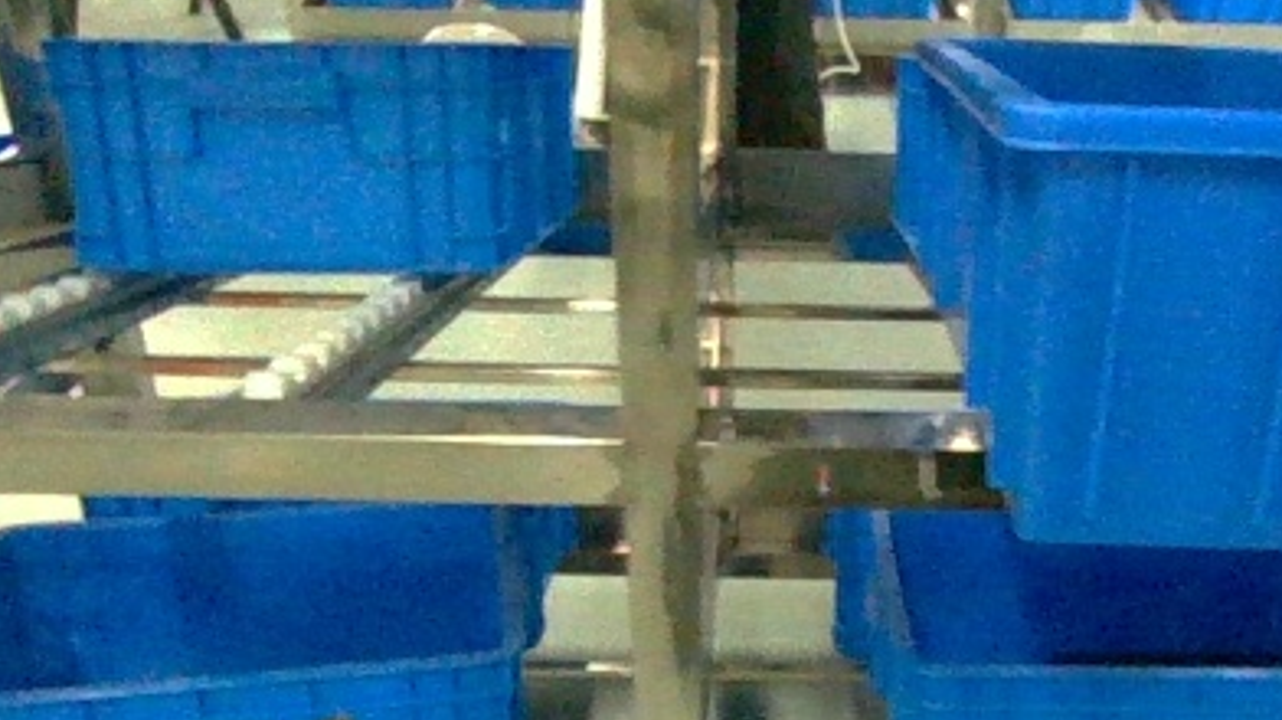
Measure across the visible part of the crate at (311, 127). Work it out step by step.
Actual size ≈ 15.2 cm
Opposite edges: (310, 271), (313, 45)
Size in pixels = √((313 - 310)² + (271 - 45)²) = 226 px
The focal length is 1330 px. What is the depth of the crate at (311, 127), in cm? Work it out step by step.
Depth = focal length × actual size / size in pixels = 1330 × 15.2 / 226 = 89.5 cm
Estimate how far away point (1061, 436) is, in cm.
51.3
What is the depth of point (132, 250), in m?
0.910
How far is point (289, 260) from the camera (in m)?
0.923
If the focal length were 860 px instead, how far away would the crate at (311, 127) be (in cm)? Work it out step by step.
Depth = focal length × actual size / size in pixels = 860 × 15.2 / 226 = 57.8 cm
